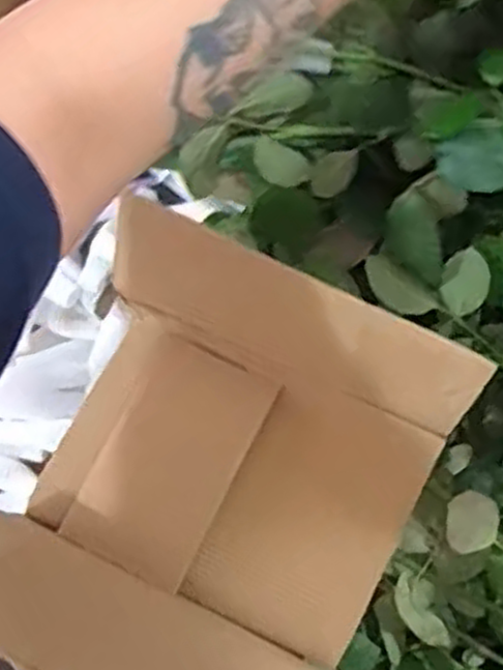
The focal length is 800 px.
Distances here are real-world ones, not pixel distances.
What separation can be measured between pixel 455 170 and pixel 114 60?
9.36 inches

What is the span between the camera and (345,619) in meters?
0.460

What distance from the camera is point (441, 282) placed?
503 millimetres

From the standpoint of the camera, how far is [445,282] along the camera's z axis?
0.501m

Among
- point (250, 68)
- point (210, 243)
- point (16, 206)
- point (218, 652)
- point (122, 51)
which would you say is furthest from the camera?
point (218, 652)

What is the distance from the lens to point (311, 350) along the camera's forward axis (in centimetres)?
44.6

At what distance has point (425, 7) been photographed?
0.534 meters

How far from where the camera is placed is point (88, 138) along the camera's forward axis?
11.89 inches

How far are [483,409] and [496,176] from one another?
162 mm

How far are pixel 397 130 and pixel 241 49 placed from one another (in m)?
0.225

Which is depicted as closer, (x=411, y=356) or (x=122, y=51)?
(x=122, y=51)

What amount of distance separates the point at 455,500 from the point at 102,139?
0.260 m

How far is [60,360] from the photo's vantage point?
612mm

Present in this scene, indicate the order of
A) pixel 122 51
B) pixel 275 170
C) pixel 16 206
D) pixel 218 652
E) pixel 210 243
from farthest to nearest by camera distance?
pixel 275 170 → pixel 218 652 → pixel 210 243 → pixel 122 51 → pixel 16 206

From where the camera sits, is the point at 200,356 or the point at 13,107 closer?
the point at 13,107

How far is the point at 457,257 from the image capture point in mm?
501

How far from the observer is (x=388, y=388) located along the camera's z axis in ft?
1.423

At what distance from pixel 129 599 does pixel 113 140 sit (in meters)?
0.276

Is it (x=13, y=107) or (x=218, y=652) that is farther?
(x=218, y=652)

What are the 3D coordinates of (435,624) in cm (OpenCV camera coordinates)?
(10.9, 17.2, 46.2)

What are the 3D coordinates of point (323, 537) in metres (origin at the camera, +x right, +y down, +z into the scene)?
(0.043, 0.122, 0.475)

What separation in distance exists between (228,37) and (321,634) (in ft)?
1.079

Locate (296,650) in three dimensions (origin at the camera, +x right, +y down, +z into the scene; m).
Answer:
(0.027, 0.188, 0.465)
